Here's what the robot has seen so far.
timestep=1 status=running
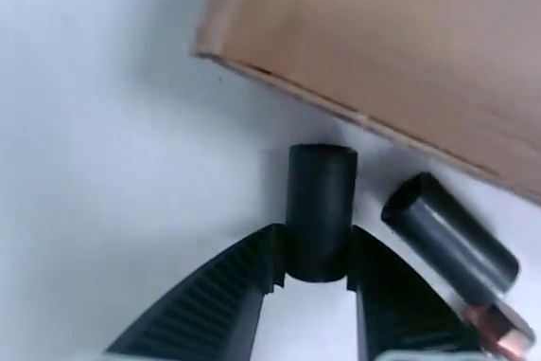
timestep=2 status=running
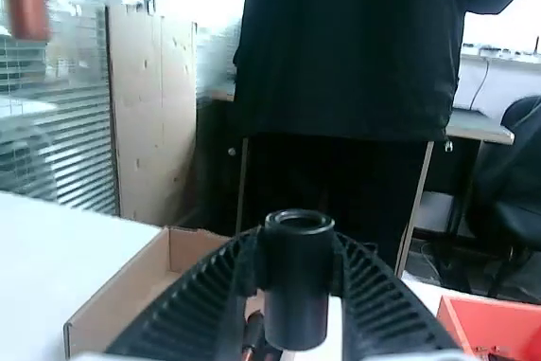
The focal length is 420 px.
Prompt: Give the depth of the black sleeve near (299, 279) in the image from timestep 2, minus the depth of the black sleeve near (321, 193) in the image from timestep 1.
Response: 2.0 cm

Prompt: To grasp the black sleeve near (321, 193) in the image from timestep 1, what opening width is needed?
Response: 1.7 cm

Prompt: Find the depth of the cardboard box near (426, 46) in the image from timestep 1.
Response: 10.9 cm

